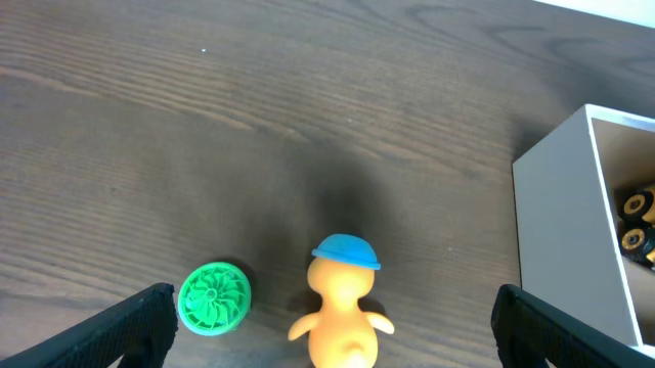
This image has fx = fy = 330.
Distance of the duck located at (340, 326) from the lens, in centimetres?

22.8

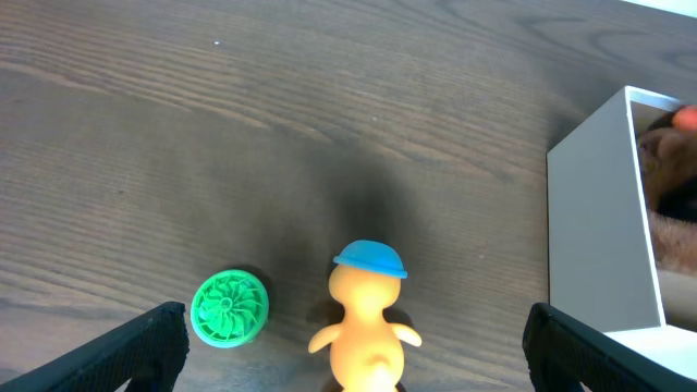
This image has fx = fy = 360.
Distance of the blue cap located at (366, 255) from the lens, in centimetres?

24.7

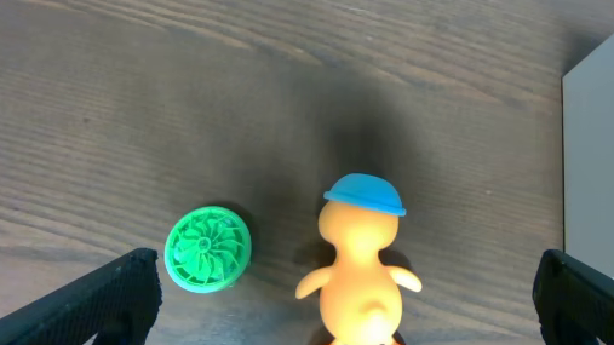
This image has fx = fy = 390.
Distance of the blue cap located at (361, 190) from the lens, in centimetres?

24.7

